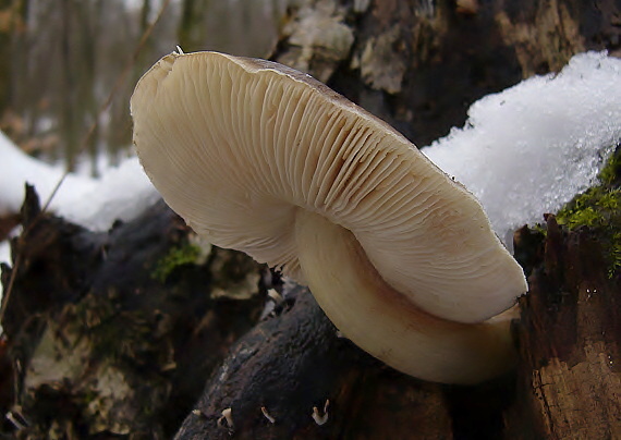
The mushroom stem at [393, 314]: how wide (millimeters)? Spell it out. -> Fourteen millimetres
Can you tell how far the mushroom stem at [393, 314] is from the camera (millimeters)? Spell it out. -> One hundred seventy-three millimetres
